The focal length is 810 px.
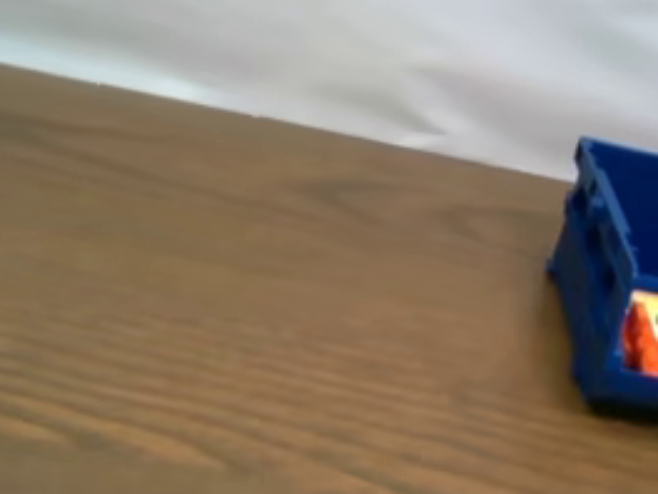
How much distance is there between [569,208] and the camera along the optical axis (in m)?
0.464

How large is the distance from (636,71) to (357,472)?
1.222 feet

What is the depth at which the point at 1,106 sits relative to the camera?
0.564 m

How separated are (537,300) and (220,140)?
0.245 metres

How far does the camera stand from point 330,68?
58.5 cm

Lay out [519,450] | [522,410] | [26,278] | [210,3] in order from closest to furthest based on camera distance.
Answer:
[519,450]
[522,410]
[26,278]
[210,3]

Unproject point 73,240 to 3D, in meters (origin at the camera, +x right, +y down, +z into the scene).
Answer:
(-0.133, -0.003, 0.439)

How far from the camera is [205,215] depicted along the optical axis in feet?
1.586

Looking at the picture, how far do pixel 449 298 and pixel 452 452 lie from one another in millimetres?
121

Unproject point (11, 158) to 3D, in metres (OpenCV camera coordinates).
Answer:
(-0.189, -0.052, 0.506)

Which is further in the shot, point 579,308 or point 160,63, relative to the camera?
point 160,63

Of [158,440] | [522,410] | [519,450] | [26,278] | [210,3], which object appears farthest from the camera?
[210,3]

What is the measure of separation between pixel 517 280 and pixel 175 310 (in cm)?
20.1

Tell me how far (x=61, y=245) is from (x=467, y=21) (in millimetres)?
304

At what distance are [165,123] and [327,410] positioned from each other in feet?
0.963

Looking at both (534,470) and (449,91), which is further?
(449,91)

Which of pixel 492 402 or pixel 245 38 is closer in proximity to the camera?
pixel 492 402

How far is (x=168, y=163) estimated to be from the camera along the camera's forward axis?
532mm

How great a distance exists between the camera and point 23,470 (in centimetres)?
30.7

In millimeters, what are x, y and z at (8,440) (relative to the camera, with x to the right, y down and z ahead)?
(-122, 75, 318)

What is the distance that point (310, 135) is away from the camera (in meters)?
0.601

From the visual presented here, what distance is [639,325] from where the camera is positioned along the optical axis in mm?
394

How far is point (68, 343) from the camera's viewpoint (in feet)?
1.214
